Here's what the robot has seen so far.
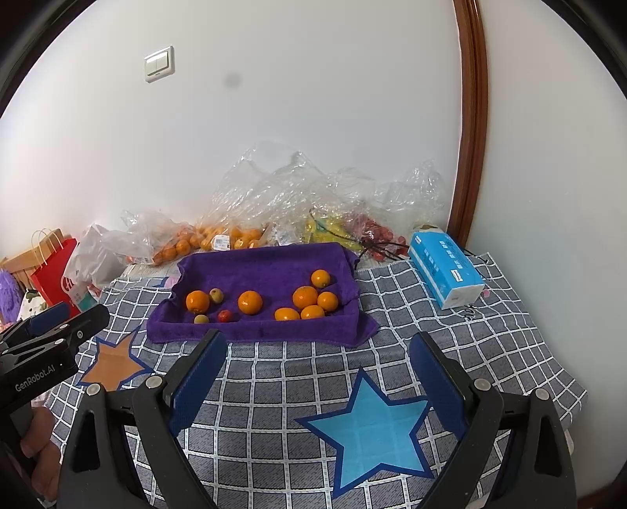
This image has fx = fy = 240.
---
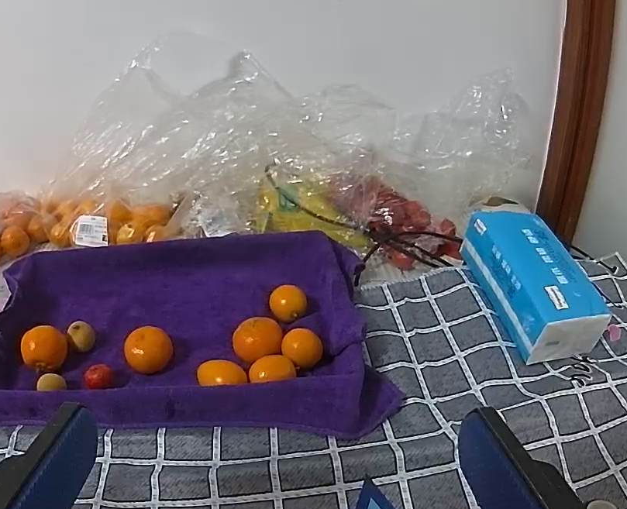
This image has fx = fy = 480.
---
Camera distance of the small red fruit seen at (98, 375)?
35.0cm or so.

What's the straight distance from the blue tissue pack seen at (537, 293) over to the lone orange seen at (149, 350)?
roughly 32.9cm

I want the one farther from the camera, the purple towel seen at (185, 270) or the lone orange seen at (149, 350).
The more distant is the purple towel.

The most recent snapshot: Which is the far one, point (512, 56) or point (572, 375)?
Point (512, 56) sits farther back.

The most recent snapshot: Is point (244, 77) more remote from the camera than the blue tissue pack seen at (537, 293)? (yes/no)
yes

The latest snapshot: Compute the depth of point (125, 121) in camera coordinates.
Estimated at 51.0cm.

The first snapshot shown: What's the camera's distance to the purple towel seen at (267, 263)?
Roughly 50.0cm.

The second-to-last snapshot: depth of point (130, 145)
44.8cm or so.

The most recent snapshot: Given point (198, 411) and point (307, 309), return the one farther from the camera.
point (307, 309)

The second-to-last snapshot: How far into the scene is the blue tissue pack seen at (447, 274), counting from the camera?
Close to 36.3cm.

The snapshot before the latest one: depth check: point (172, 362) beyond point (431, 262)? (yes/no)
no

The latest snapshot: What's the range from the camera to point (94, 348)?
Looks like 40.0cm.

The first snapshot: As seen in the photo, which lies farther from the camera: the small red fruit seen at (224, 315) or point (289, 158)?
Point (289, 158).

